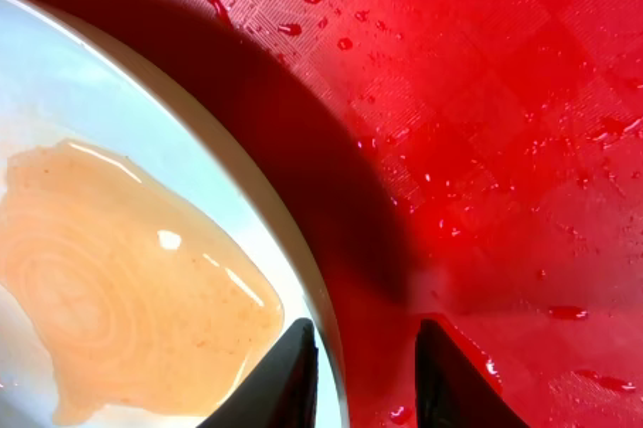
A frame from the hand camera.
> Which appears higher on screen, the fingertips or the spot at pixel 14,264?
the spot at pixel 14,264
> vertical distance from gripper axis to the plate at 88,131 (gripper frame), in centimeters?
up by 4 centimetres
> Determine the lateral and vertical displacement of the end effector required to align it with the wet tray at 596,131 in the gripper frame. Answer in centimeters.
right by 4 centimetres, up by 4 centimetres
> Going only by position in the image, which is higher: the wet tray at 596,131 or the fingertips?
the wet tray at 596,131
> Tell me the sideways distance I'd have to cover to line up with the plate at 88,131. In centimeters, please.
left by 6 centimetres
